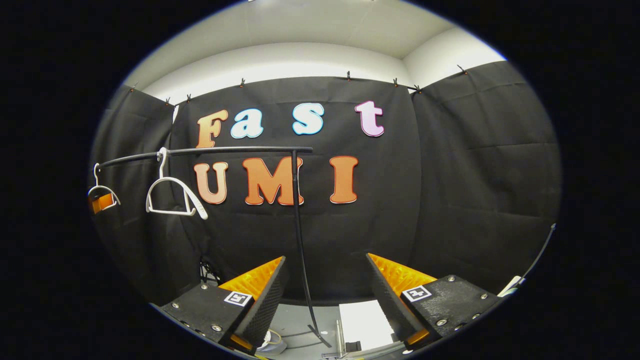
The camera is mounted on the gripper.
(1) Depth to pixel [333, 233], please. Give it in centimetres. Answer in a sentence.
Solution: The z-distance from the camera to pixel [333, 233] is 101.4 centimetres.
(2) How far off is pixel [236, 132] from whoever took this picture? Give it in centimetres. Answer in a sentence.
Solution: Pixel [236, 132] has a depth from the camera of 96.2 centimetres.
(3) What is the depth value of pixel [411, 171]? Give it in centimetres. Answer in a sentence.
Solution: Measured from the camera, pixel [411, 171] is 101.4 centimetres away.
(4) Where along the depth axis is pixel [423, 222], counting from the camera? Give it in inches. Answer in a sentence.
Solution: The estimated depth of pixel [423, 222] from the camera is 39.0 inches.
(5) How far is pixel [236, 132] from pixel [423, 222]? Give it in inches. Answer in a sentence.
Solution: The distance of pixel [236, 132] from pixel [423, 222] is about 61.5 inches.
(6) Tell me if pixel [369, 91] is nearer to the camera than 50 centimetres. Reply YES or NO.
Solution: NO.
